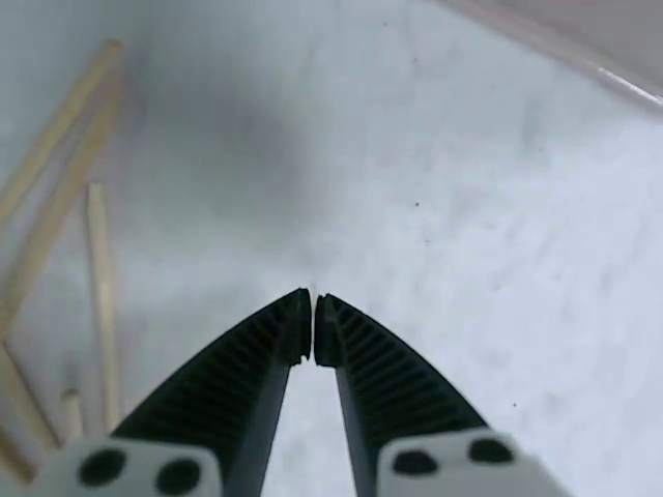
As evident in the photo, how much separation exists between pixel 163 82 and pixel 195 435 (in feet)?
0.36

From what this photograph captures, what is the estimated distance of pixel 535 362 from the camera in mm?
160

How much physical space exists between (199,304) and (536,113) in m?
0.12

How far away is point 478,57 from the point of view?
0.476 ft

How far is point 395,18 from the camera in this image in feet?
0.47

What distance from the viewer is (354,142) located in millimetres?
150

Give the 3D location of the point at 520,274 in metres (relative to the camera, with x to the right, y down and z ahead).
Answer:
(0.064, 0.011, 0.155)

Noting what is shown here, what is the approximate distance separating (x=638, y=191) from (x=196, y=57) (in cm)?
14.6

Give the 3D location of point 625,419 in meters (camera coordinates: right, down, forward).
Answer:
(0.103, 0.061, 0.162)

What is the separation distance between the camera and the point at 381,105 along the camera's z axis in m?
0.15

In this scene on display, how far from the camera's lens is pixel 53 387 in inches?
6.43

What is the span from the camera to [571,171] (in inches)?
5.89

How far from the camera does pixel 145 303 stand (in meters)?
0.16

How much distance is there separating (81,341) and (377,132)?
121mm

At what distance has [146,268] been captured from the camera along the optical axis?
0.16m

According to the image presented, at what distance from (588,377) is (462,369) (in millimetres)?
43

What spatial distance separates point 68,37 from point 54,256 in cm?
7.0

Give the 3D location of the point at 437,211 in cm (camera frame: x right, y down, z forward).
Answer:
(3.6, -1.0, 15.2)
